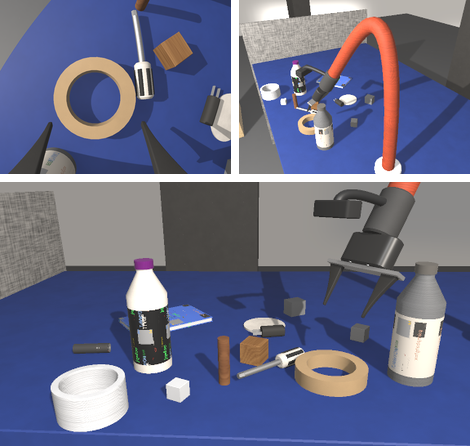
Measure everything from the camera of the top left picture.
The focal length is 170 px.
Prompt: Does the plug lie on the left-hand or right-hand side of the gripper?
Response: From what I can see, right.

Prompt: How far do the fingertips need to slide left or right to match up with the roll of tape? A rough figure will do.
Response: Just about 4 cm left.

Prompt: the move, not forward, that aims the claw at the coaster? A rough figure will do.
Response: Go 24 cm right and 7 cm down.

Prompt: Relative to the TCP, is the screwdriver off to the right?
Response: Yes

